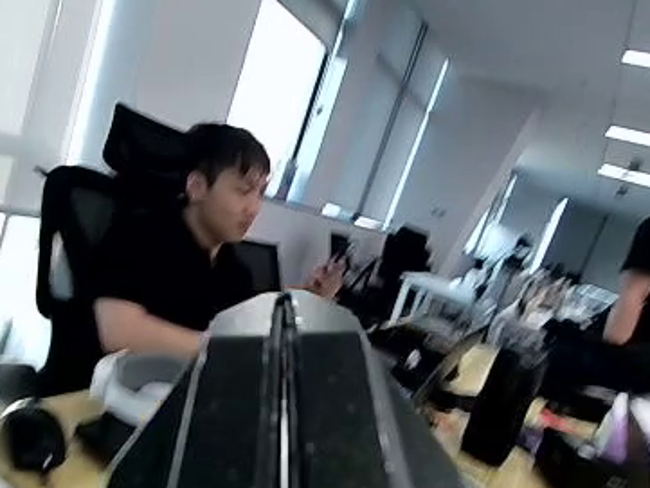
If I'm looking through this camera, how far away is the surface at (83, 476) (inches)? 21.5 inches or so.
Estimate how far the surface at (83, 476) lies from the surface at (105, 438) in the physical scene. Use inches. ~2.2 inches
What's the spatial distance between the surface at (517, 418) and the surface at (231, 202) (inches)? About 27.3 inches, straight-line.
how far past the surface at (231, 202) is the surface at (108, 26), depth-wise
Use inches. The gap is 13.8 inches.
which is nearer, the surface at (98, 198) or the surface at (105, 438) It looks like the surface at (105, 438) is nearer.
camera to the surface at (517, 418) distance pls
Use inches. The surface at (517, 418) sits about 39.9 inches away.
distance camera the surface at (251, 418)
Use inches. 2.5 inches from the camera.
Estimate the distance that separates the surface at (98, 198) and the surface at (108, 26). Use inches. About 24.2 inches.
